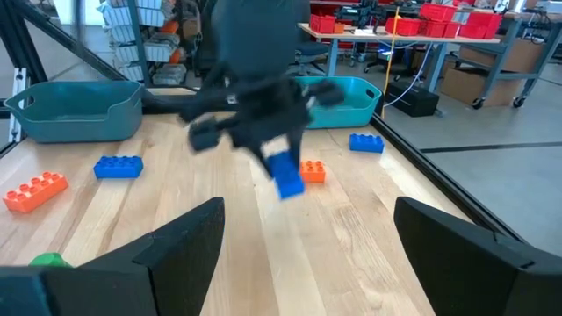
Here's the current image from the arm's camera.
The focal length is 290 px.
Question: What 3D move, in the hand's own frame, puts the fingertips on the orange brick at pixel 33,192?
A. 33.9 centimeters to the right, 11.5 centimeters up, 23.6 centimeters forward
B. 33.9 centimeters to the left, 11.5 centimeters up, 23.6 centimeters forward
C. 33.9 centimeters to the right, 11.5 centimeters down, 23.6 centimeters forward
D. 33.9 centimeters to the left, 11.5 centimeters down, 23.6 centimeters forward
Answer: D

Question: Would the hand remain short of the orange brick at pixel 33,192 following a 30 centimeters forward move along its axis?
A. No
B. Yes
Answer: A

